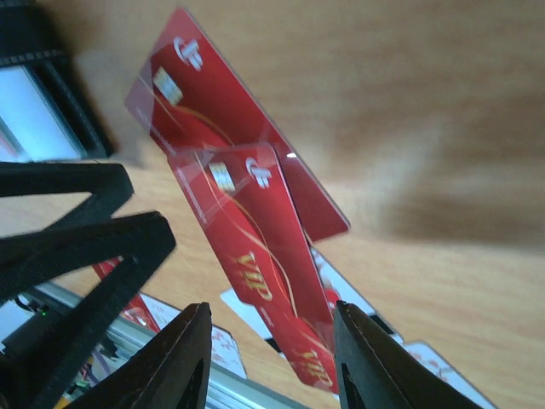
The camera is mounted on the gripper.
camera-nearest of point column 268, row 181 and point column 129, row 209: point column 268, row 181
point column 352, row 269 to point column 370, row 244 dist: 1.6 cm
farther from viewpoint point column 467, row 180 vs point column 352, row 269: point column 352, row 269
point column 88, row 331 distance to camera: 10.0 cm
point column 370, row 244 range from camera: 10.9 cm
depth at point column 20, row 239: 8.6 cm
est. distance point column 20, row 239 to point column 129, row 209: 9.8 cm
